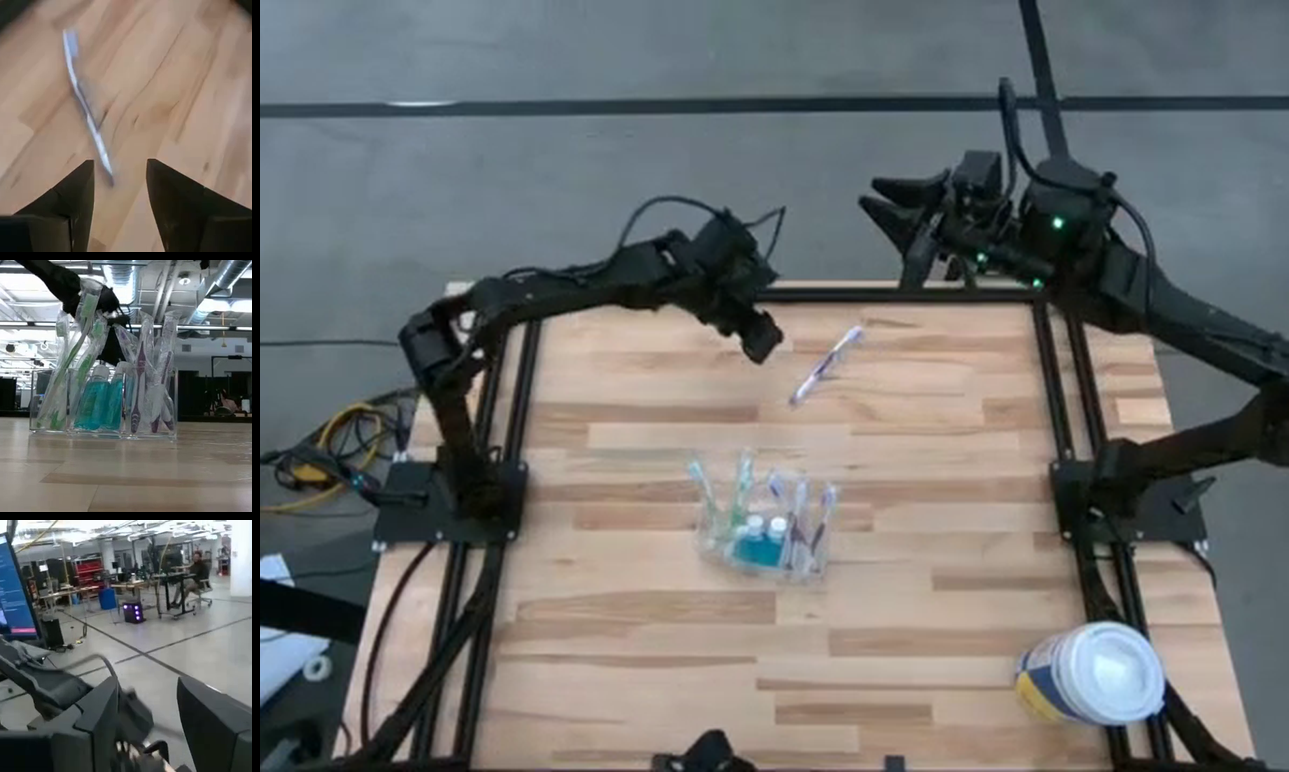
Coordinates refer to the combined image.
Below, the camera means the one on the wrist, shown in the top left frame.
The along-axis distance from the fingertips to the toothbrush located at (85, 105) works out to 6.3 in.
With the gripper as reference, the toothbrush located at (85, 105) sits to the left.
